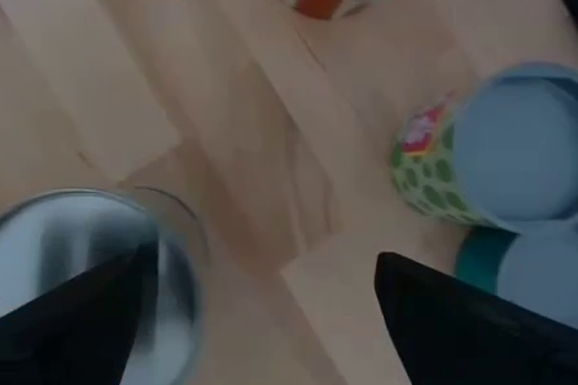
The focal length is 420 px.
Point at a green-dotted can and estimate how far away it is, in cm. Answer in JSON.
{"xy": [506, 152], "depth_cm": 16.0}
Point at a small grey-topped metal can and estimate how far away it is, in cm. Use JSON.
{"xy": [74, 227], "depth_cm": 10.8}
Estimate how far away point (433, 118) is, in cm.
17.4
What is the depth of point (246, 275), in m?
0.21
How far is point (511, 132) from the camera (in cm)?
16.0
